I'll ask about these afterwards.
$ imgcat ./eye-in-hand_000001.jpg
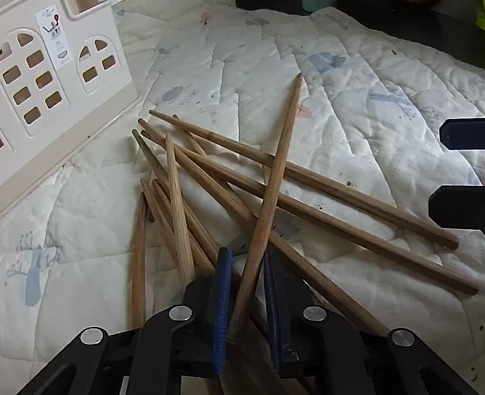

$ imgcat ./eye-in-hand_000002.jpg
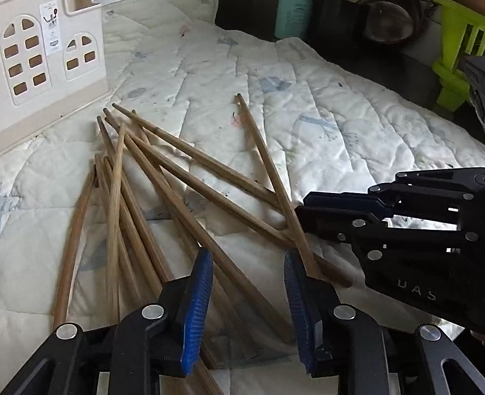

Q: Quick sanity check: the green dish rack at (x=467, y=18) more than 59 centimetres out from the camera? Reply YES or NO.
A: NO.
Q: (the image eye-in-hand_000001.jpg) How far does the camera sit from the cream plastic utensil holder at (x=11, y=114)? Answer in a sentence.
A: The camera is separated from the cream plastic utensil holder at (x=11, y=114) by 16.2 centimetres.
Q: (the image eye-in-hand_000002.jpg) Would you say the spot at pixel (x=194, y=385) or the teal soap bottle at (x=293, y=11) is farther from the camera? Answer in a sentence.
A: Of the spot at pixel (x=194, y=385) and the teal soap bottle at (x=293, y=11), the one farther from the camera is the teal soap bottle at (x=293, y=11).
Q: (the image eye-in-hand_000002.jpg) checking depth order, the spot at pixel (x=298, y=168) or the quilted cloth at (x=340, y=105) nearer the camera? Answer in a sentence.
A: Between the spot at pixel (x=298, y=168) and the quilted cloth at (x=340, y=105), the lens is nearest to the spot at pixel (x=298, y=168).
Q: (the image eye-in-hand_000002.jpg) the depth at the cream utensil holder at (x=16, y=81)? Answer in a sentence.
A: As far as I can tell, the cream utensil holder at (x=16, y=81) is 19.1 centimetres from the camera.
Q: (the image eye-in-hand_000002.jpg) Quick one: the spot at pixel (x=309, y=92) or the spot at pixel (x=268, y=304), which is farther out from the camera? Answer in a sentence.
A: Between the spot at pixel (x=268, y=304) and the spot at pixel (x=309, y=92), the object deeper in the scene is the spot at pixel (x=309, y=92).
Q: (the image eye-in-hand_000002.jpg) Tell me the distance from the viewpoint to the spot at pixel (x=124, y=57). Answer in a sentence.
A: The spot at pixel (x=124, y=57) is at a depth of 38.0 centimetres.
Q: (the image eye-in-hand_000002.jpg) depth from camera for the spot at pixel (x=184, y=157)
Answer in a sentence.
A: The distance between the lens and the spot at pixel (x=184, y=157) is 22.6 centimetres.
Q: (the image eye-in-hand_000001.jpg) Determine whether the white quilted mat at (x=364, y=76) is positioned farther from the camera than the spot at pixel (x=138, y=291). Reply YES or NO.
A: YES.
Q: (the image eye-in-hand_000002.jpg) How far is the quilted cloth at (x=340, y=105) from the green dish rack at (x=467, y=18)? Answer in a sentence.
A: The distance of the quilted cloth at (x=340, y=105) from the green dish rack at (x=467, y=18) is about 27.4 centimetres.
